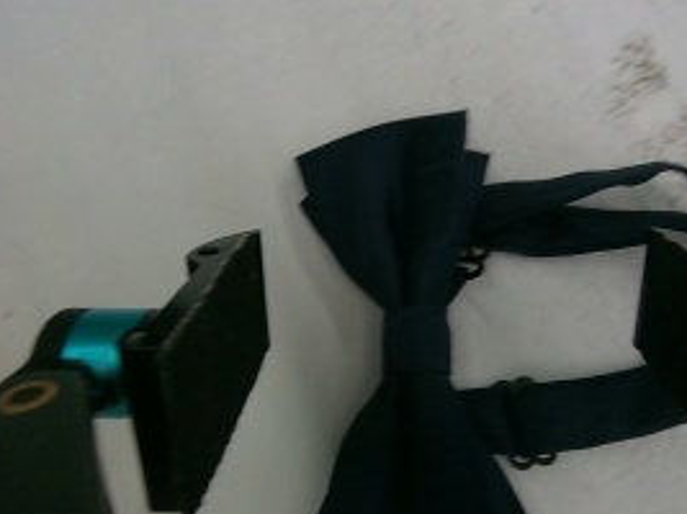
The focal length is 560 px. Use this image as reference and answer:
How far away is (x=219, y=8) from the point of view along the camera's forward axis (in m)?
0.175

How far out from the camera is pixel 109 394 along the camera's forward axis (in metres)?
0.074

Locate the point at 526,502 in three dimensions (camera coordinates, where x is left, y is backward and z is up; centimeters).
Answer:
(-4.7, -14.2, -6.3)

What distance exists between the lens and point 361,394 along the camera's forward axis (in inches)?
5.90

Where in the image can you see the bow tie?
(415,361)

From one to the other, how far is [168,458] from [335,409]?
0.275 feet

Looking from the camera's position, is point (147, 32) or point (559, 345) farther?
point (147, 32)

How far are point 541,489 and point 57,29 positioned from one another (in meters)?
0.195

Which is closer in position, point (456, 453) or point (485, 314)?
point (456, 453)

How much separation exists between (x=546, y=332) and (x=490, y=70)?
0.079 meters

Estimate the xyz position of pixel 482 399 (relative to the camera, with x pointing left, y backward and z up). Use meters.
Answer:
(-0.036, -0.144, -0.037)

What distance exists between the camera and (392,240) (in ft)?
0.472

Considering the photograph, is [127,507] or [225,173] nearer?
[127,507]

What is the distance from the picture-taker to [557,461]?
0.143m

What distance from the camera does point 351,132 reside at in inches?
6.43

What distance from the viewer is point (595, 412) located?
141 mm

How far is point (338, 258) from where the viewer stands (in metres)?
0.154

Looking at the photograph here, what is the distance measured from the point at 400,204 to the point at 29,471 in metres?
0.108
